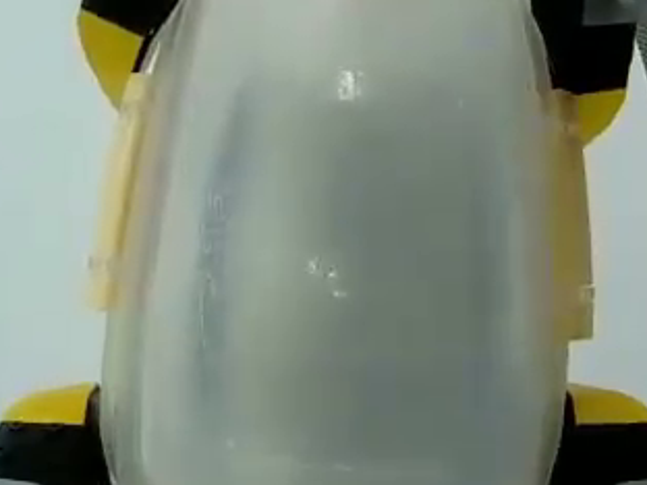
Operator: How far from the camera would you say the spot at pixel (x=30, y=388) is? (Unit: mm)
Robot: About 164 mm.
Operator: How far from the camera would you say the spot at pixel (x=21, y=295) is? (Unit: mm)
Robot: About 172 mm.
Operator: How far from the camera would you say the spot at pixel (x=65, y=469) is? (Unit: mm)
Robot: About 64 mm.
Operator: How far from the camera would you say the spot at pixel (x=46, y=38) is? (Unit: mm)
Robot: About 199 mm.
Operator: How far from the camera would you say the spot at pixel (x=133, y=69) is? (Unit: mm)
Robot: About 115 mm.
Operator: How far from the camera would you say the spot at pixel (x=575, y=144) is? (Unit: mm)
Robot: About 106 mm.
